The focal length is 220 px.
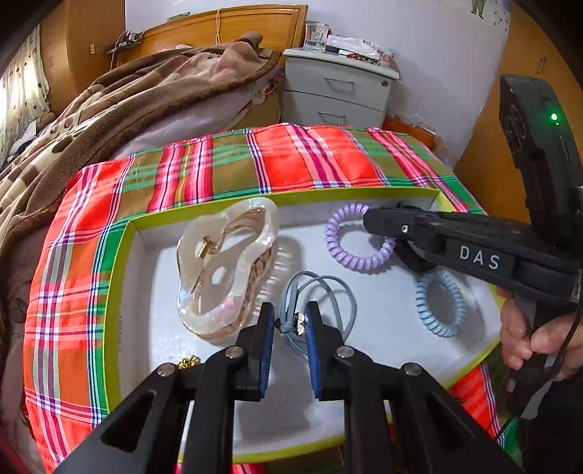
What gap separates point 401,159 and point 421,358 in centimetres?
25.2

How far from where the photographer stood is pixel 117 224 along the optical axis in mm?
166

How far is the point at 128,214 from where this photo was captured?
6.82 inches

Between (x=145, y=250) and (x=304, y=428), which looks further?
(x=145, y=250)

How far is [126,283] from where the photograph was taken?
0.119 m

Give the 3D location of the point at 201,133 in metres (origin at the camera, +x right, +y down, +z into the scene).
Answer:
(-0.190, -0.257, 0.417)

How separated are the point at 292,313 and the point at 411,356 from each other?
0.285ft

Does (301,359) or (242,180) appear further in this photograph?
(242,180)

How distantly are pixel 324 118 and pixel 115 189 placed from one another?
75.6 cm

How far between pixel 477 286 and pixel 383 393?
0.162 m

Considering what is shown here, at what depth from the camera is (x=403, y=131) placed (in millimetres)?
848

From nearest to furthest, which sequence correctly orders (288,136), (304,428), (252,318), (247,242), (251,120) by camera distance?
(304,428) < (252,318) < (247,242) < (288,136) < (251,120)

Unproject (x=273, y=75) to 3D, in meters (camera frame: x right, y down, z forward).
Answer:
(-0.055, -0.659, 0.652)

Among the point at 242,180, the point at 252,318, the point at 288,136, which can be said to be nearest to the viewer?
the point at 252,318

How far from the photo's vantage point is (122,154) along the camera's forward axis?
0.955 feet

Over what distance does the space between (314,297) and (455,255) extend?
0.299 feet

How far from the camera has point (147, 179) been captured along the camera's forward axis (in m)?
0.199

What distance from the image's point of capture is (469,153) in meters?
0.883

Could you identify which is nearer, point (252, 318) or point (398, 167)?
point (252, 318)

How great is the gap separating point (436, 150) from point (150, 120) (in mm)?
1239

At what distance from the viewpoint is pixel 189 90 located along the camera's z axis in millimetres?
384

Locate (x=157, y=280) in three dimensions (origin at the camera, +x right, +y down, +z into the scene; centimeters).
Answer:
(-9.4, 2.2, 14.1)

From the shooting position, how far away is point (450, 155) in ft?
3.264
